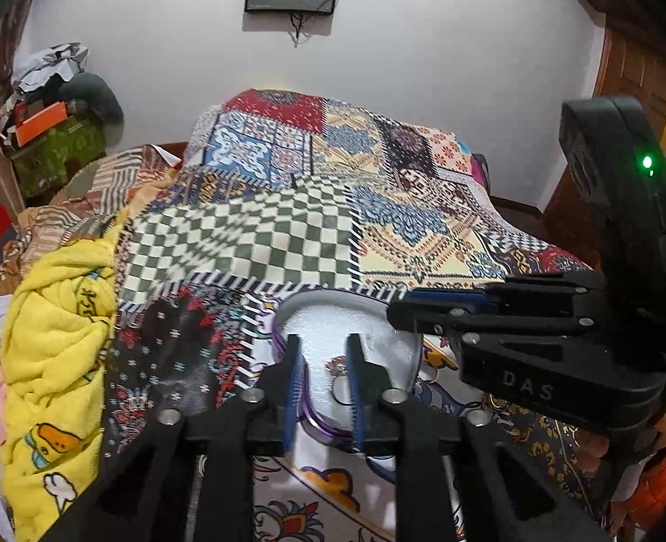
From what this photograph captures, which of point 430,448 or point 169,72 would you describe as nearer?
point 430,448

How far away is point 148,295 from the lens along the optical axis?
212 mm

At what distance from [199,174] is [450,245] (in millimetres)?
381

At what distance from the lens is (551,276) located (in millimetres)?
140

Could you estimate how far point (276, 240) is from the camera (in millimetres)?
228

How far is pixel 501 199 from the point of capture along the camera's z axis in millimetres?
1767

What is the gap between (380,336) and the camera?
0.176 m

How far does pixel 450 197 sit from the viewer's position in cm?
57.9

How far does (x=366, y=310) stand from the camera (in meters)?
0.191

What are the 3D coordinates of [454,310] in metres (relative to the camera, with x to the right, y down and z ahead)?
(0.058, 0.019, 0.122)

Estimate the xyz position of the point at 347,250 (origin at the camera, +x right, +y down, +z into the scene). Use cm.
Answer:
(1.4, -1.9, 25.3)

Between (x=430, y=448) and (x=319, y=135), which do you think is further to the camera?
(x=319, y=135)

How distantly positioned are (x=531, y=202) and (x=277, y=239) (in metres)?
2.375

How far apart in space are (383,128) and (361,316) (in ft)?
2.054

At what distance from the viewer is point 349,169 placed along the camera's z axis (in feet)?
1.743

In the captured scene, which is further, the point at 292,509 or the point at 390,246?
the point at 390,246

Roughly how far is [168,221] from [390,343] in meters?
0.269
